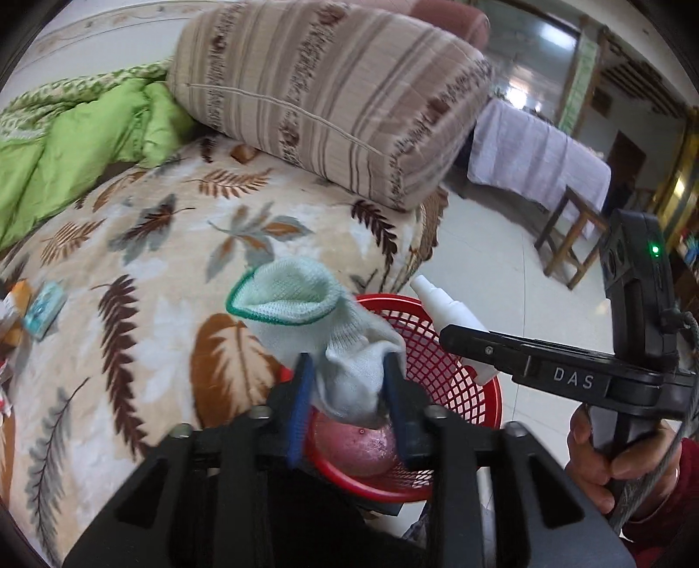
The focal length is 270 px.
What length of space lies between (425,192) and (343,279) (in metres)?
0.217

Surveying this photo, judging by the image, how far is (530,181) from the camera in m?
1.370

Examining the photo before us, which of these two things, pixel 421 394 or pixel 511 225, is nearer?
pixel 421 394

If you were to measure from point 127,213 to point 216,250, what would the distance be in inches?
9.09

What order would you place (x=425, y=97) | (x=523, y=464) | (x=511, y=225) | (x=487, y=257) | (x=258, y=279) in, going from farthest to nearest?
1. (x=511, y=225)
2. (x=487, y=257)
3. (x=425, y=97)
4. (x=258, y=279)
5. (x=523, y=464)

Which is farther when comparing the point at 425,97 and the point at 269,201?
the point at 269,201

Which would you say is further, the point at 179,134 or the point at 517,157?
the point at 517,157

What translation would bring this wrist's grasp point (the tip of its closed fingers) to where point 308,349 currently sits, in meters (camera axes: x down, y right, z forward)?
(-0.008, -0.018, -0.010)

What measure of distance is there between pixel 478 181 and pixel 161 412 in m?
1.891

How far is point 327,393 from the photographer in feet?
0.342

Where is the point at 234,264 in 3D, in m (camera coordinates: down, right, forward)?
(-0.031, -0.133, 0.292)

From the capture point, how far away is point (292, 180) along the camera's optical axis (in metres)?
0.478

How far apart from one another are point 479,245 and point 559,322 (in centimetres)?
58.2

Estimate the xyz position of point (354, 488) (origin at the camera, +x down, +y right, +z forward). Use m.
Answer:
(0.139, 0.004, 0.153)

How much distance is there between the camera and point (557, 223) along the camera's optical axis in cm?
142.4

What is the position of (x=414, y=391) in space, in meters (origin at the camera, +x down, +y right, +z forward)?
(0.036, 0.024, 0.090)

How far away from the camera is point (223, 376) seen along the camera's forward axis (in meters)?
0.210

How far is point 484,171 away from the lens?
4.830ft

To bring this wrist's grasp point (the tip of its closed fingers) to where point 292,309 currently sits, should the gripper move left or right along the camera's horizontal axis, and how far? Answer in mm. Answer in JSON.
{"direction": "left", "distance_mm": 23}

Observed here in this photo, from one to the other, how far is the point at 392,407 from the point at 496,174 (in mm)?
1864

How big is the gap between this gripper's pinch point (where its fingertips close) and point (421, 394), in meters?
0.049

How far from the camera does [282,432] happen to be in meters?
0.072

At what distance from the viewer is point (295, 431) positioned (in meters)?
0.073

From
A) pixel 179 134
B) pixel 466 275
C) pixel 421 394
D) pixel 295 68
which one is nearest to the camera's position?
pixel 421 394

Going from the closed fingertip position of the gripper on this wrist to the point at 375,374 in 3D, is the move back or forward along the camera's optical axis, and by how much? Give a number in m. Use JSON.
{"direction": "back", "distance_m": 0.027}

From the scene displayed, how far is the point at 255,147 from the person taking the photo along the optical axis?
1.816 ft

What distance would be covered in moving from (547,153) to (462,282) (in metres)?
1.144
